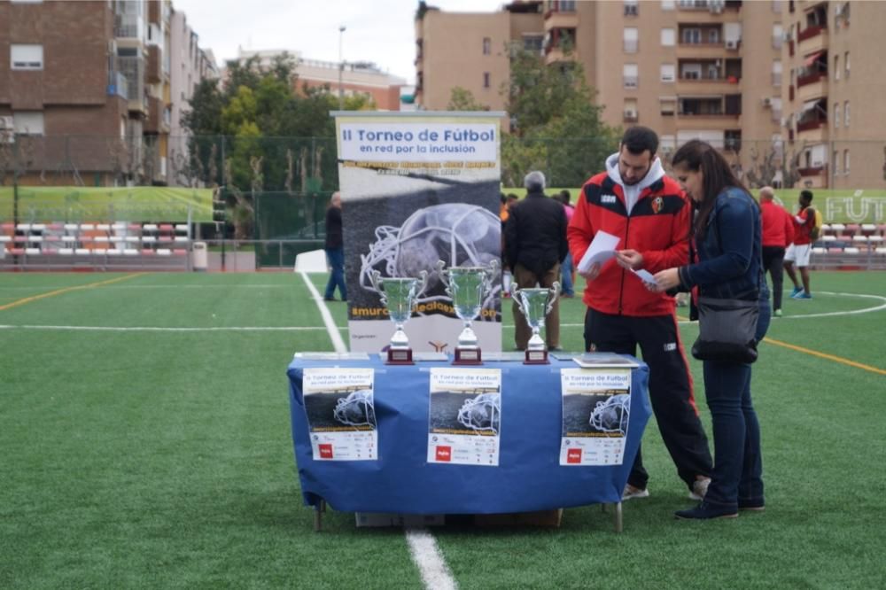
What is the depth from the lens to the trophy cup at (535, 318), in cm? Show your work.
Edge pixels: (535, 287), (533, 364)
Real span across the line of sight ~ 35.7 cm
Apparent span = sqrt((535 - 533)**2 + (364 - 287)**2) = 77 px
Focal length ~ 1460 px
Distance = focal length * real span / apparent span = 1460 * 35.7 / 77 = 676.9 cm
